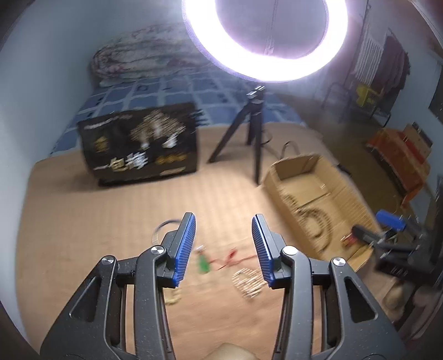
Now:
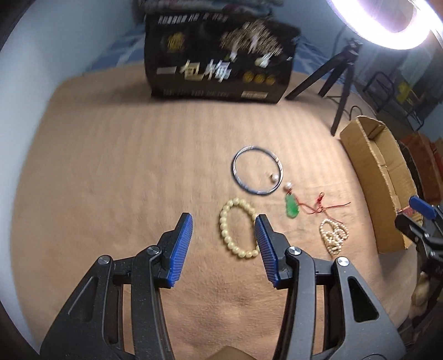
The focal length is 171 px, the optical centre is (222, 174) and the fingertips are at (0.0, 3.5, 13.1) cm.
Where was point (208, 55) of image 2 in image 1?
[126, 149]
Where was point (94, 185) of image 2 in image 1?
[69, 256]
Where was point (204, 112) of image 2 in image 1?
[135, 194]
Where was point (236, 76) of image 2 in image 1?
[152, 161]
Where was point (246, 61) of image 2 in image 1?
[155, 146]
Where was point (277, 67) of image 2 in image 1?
[184, 143]
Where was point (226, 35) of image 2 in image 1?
[134, 130]
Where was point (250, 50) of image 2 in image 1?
[155, 137]
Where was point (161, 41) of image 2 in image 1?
[91, 144]
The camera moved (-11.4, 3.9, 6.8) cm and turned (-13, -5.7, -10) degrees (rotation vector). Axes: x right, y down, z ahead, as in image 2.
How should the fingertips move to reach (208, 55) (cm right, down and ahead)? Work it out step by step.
Match in image 1: (126, 149)
Lens distortion: too large to triangulate
Estimated depth ≈ 20.6 cm
Right of the camera ≈ -2.0 cm
Down from the camera ≈ -17.5 cm
Offset = (right, down, depth) - fingertips = (-2.0, -17.5, 20.6) - (0.0, 3.5, 13.1) = (-2.0, -21.0, 7.5) cm
Would closing now pinch that exact spot? no
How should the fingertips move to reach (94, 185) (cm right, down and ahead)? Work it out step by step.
Match in image 1: (69, 256)
Lens distortion: too large to triangulate
Estimated depth ≈ 18.1 cm
Right of the camera ≈ -17.0 cm
Down from the camera ≈ 1.5 cm
Offset = (right, down, depth) - fingertips = (-17.0, 1.5, 18.1) - (0.0, 3.5, 13.1) = (-17.0, -2.0, 5.0) cm
Would closing now pinch that exact spot? no
